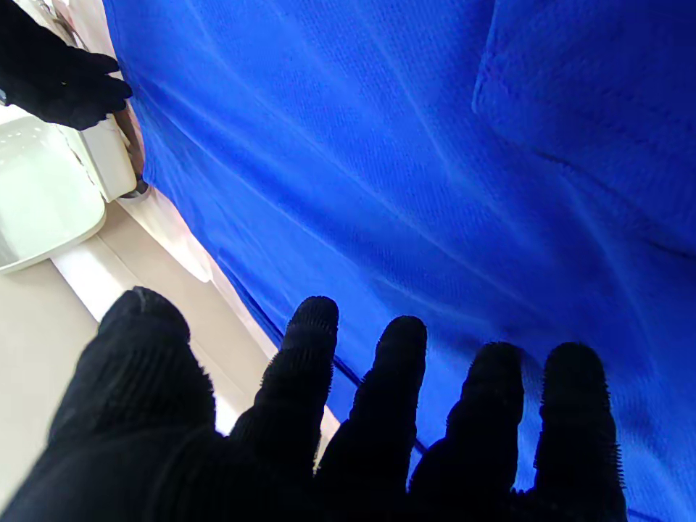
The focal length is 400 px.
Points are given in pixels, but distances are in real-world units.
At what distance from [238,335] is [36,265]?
0.335m

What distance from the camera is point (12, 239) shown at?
1.954 feet

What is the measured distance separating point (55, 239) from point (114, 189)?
0.154 metres

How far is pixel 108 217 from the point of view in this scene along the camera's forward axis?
0.661 metres

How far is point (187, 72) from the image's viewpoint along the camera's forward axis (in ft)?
0.871

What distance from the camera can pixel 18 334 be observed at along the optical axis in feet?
1.704

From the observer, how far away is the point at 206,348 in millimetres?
560

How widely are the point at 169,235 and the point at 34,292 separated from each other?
210 millimetres

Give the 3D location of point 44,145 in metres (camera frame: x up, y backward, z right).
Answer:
(0.203, -0.668, -0.534)

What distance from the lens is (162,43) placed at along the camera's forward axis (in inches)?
10.91

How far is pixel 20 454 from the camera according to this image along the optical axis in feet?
1.450

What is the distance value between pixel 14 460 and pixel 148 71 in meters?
0.467

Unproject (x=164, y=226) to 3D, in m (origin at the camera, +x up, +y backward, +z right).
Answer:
(0.054, -0.609, -0.290)

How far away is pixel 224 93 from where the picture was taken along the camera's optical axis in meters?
0.232

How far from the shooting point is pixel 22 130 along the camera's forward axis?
0.659 metres

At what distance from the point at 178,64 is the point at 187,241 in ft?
1.093

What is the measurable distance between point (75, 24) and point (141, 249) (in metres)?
0.322

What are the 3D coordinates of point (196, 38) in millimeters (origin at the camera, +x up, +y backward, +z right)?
(132, -232, -90)
